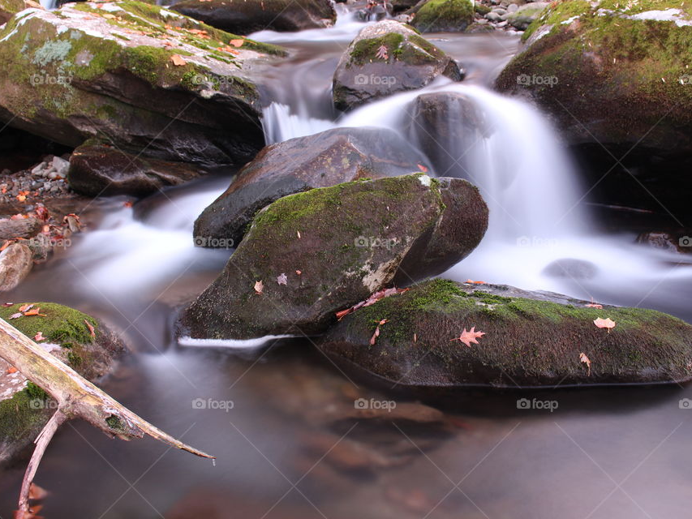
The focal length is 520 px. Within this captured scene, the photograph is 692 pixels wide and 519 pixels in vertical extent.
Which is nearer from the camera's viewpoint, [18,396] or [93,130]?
[18,396]

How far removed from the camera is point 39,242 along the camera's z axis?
6675 millimetres

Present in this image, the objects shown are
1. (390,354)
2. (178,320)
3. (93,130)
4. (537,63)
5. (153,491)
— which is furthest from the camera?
(93,130)

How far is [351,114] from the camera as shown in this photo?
8.19m

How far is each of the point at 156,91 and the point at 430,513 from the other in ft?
24.4

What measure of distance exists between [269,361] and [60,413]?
2165 millimetres

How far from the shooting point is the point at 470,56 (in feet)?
31.1

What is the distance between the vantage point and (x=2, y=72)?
8580 mm

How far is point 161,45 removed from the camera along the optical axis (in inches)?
326

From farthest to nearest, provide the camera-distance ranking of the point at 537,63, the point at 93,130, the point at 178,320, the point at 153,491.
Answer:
1. the point at 93,130
2. the point at 537,63
3. the point at 178,320
4. the point at 153,491

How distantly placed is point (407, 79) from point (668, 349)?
18.5 ft

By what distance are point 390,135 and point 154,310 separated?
364cm

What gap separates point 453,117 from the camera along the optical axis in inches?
273

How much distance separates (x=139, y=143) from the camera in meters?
8.60

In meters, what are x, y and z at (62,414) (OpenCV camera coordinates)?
(-1.36, 0.75, 2.51)

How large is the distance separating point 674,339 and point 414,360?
7.01 feet

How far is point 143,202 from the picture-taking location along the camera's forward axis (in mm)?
8117

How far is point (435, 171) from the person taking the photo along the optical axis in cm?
700

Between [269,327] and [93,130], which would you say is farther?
[93,130]

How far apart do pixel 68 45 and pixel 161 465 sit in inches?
293

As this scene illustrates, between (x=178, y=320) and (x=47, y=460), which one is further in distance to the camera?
(x=178, y=320)

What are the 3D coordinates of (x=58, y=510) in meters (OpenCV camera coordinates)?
(-1.72, 1.51, 3.14)

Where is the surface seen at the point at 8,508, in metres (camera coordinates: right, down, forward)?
(-2.03, 1.49, 3.15)
